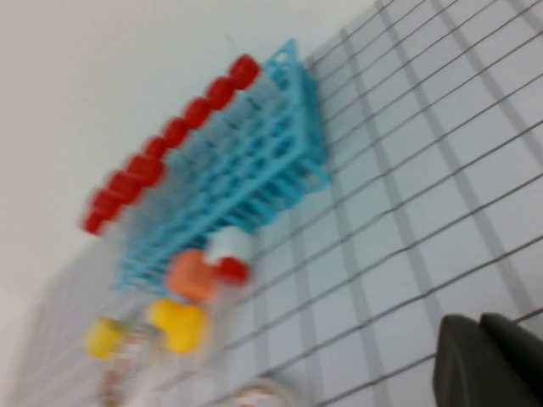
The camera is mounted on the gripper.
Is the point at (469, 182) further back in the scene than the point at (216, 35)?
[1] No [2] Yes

1

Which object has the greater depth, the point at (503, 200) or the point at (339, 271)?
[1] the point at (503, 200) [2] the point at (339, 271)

2

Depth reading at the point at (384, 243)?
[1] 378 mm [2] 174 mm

1

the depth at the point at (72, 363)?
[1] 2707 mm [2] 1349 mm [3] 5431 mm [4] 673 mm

4

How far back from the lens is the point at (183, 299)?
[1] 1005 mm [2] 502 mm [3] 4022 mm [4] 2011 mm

2

